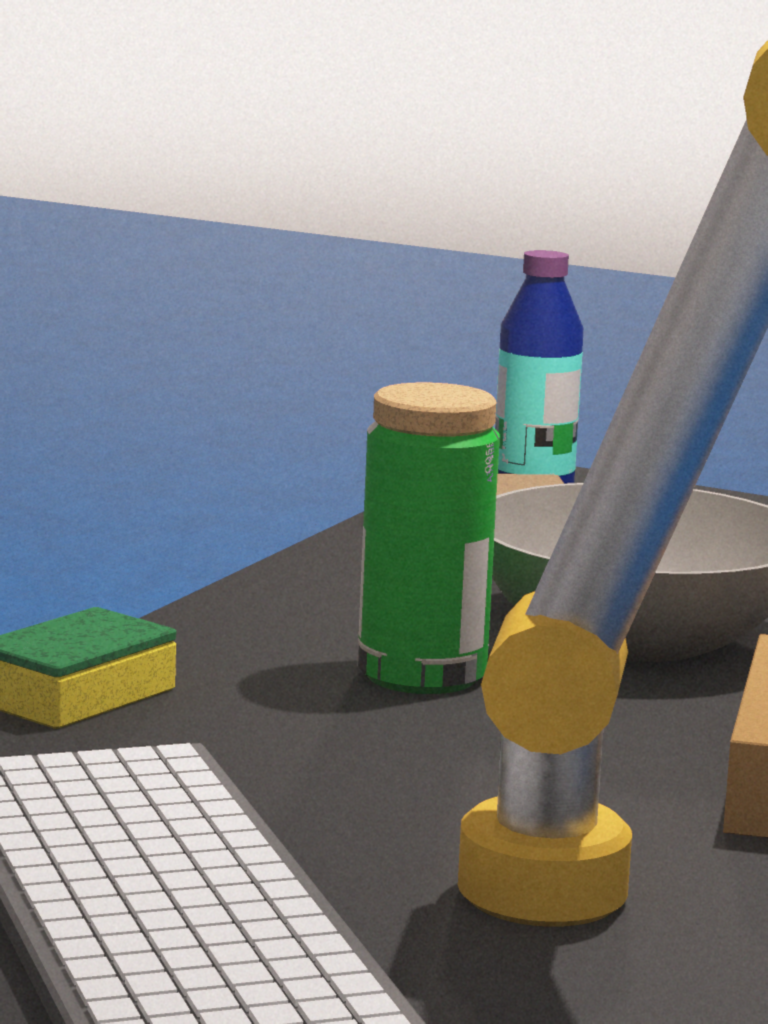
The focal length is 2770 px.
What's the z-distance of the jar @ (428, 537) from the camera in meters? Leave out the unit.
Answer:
1.42
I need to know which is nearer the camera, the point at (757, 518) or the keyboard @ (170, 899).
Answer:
keyboard @ (170, 899)
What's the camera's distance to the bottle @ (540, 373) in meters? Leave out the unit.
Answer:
1.83
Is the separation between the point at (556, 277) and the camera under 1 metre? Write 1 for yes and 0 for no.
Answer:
0
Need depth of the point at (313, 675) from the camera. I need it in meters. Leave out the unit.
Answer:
1.47
